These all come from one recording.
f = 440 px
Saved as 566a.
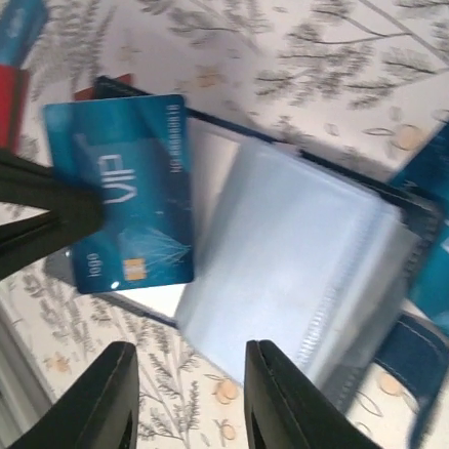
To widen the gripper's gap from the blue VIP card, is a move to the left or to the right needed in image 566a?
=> right
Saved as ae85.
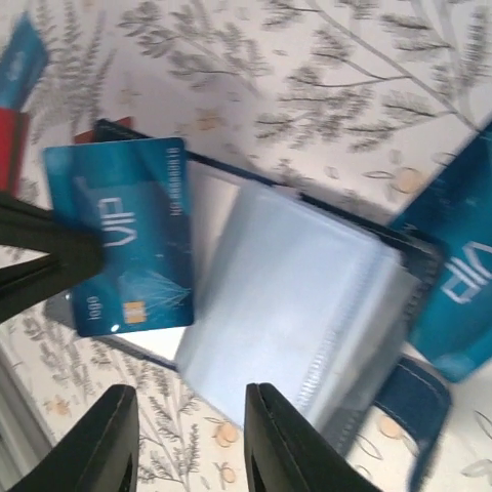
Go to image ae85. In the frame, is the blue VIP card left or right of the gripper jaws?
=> left
